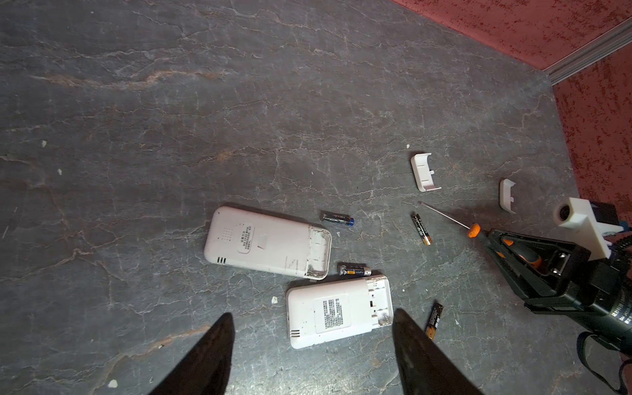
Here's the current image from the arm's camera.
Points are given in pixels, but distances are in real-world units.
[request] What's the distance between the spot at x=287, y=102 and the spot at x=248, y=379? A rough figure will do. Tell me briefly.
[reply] ~30 centimeters
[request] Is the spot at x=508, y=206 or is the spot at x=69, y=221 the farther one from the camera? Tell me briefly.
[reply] The spot at x=508, y=206, it's more distant.
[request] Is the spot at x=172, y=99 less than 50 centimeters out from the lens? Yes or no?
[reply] Yes
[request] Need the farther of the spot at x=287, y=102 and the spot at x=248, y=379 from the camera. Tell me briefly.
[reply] The spot at x=287, y=102 sits farther back.
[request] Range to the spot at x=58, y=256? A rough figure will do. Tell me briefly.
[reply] The depth is 19 centimeters.
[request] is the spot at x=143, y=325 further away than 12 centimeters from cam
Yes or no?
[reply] Yes
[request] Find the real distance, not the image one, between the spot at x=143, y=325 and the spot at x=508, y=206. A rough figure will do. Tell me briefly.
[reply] Around 54 centimeters, point to point.
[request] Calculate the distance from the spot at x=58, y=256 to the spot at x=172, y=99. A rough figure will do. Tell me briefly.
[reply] Best guess: 18 centimeters.
